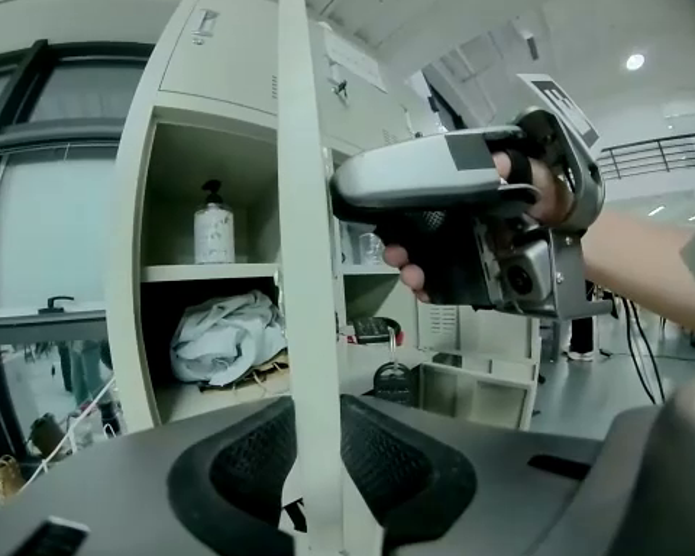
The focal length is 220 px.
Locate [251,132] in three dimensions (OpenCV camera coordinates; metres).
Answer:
(-0.145, -0.234, 0.293)

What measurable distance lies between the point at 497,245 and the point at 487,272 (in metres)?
0.022

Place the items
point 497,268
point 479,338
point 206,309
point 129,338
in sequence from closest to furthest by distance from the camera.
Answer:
point 497,268, point 129,338, point 206,309, point 479,338

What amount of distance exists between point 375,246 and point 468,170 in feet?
1.656

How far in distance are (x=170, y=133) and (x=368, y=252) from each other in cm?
49.5

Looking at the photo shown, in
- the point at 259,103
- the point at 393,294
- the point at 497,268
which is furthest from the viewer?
the point at 393,294

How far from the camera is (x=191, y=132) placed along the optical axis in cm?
24.9

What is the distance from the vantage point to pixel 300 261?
0.096m

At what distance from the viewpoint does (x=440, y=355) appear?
1.776 feet

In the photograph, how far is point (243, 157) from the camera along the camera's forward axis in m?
0.345

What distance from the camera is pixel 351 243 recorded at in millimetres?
631

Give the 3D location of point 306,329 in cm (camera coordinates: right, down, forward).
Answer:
(-1.8, 2.3, 9.4)

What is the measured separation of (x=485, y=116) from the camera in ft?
14.297

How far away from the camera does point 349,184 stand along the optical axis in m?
0.096

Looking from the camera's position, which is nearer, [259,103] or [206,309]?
[259,103]

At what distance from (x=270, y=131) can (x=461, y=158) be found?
332 mm

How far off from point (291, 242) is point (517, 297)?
0.461ft

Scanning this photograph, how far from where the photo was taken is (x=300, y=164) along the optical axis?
10.0 cm

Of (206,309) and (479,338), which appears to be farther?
(479,338)

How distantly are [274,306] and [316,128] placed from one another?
1.361 feet

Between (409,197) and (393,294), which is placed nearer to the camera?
(409,197)

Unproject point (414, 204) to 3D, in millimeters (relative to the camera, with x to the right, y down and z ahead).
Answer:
(31, -33, 98)

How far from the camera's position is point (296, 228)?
9.7 cm
